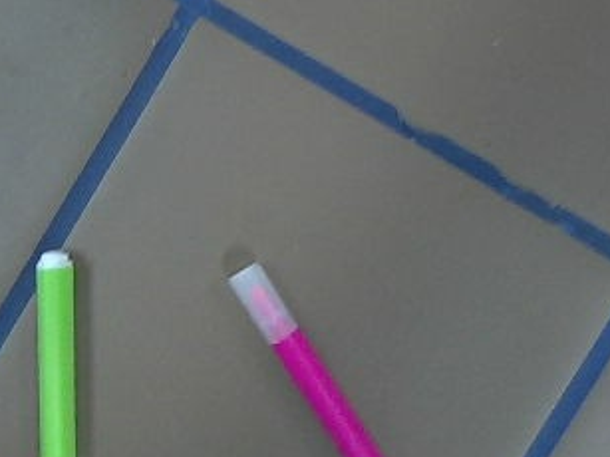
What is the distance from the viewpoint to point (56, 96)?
0.426 m

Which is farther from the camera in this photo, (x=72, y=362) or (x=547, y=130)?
(x=72, y=362)

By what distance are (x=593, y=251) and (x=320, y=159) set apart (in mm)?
130

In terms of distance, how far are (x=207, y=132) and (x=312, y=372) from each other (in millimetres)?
118

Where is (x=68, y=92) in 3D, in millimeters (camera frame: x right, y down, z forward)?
(-107, -62, 425)

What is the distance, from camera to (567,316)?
1.365 feet

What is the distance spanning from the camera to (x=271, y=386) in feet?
1.419

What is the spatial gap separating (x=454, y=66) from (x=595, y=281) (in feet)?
0.381

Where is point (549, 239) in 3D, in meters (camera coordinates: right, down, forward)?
(0.110, 0.005, 0.413)

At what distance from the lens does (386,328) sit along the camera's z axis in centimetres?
42.4

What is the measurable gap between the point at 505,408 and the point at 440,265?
0.236 feet

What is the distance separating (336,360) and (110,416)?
108mm

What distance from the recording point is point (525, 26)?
1.322 feet

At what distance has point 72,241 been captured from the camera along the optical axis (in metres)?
0.433

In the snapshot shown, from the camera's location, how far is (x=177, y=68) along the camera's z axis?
0.419 meters

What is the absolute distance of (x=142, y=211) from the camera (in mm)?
428

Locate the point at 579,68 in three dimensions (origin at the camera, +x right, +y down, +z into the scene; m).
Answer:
(0.123, -0.071, 0.403)

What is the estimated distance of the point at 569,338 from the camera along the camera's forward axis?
0.417 metres

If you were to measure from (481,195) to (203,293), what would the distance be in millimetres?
134
